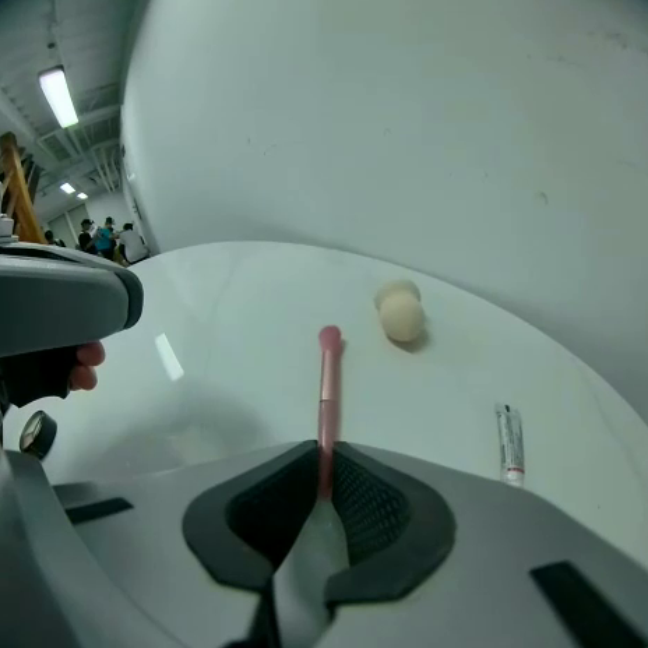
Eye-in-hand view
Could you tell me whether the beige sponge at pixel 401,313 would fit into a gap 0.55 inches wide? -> no
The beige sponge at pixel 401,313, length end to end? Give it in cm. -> 5.2 centimetres
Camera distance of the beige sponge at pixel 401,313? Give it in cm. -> 15.8 centimetres
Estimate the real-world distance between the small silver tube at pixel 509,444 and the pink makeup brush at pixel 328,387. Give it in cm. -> 13.0 centimetres
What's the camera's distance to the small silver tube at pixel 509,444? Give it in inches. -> 4.2 inches
